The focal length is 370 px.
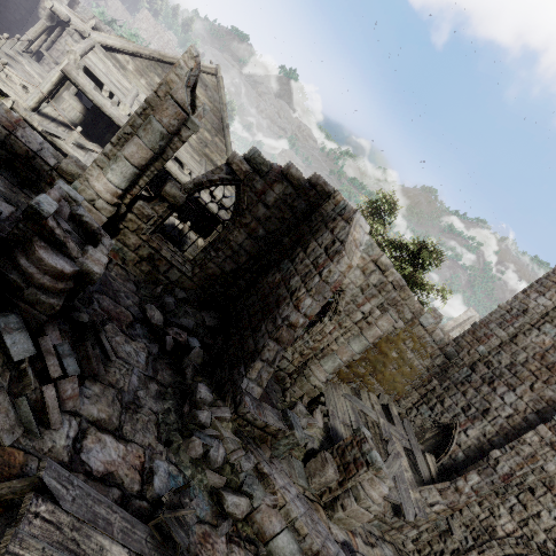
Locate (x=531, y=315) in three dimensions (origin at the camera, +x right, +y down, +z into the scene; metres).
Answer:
(10.18, 1.64, 15.82)

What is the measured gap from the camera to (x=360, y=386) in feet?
52.1

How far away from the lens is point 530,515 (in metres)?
11.7

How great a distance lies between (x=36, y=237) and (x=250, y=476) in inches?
240

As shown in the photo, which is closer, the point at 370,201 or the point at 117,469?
the point at 117,469

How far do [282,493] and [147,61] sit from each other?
1716cm

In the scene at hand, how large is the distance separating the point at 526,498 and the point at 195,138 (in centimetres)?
1929

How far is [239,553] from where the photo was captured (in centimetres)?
629

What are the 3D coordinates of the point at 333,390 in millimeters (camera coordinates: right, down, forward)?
(2205, 4665, 14937)

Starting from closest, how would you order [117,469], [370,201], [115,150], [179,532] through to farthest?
[179,532], [117,469], [115,150], [370,201]

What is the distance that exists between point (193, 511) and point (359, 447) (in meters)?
6.78

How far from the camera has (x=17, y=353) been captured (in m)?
4.79

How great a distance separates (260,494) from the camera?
7.30m

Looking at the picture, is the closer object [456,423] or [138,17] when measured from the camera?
[456,423]

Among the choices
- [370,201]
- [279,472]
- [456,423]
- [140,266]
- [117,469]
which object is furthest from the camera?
[370,201]

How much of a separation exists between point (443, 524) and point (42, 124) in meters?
20.2

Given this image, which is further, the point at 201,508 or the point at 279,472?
the point at 279,472

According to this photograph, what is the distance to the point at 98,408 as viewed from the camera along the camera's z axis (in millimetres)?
5989

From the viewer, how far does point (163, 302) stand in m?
10.2

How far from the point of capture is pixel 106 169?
370 inches

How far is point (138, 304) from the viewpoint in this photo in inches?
382

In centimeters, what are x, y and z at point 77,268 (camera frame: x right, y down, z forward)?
(-311, -13, 544)

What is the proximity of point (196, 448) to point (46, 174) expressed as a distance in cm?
802
